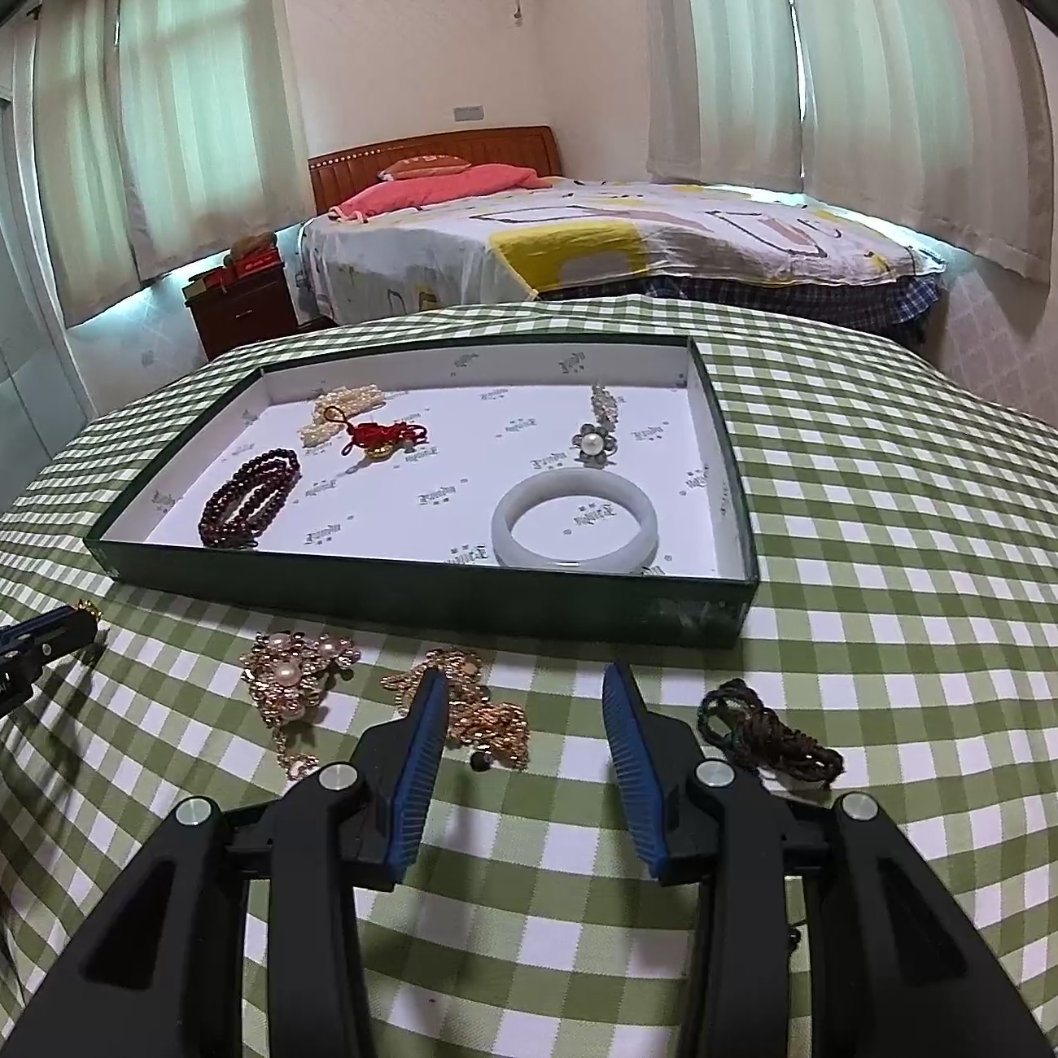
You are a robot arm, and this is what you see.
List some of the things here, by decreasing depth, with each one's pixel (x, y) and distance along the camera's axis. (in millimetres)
1. dark wooden nightstand: [257, 307]; 1733 mm
2. red pillow: [425, 166]; 1690 mm
3. red pillow: [383, 197]; 1627 mm
4. bed: [570, 239]; 529 mm
5. white pearl necklace: [365, 399]; 319 mm
6. red knotted cord: [369, 436]; 265 mm
7. silver pearl brooch: [594, 443]; 239 mm
8. dark red bead bracelet: [239, 511]; 235 mm
9. white jade bangle: [544, 486]; 226 mm
10. rose gold pearl brooch: [285, 673]; 153 mm
11. rose gold chain necklace: [500, 732]; 146 mm
12. dark braided cord: [756, 737]; 128 mm

